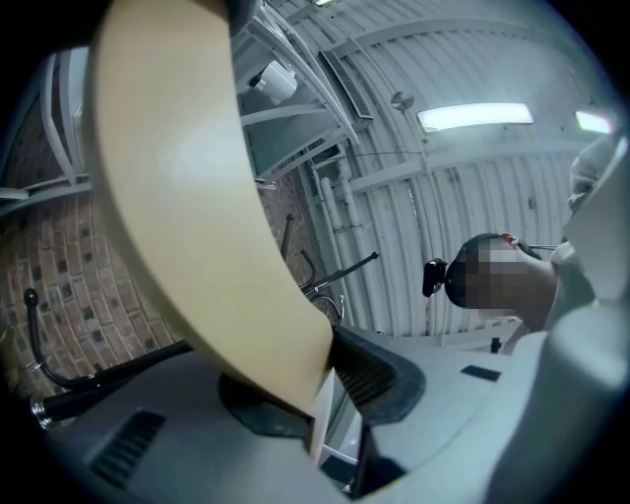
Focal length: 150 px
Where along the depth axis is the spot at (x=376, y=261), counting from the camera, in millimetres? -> Roughly 1593 mm.
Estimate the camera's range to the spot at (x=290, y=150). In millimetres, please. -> 667 mm, roughly.
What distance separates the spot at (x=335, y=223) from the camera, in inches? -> It's 51.4 in away.
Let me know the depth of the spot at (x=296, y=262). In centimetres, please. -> 114.3 cm from the camera.
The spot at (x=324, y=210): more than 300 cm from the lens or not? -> Nope.
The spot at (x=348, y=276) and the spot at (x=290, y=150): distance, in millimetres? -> Just about 1119 mm.
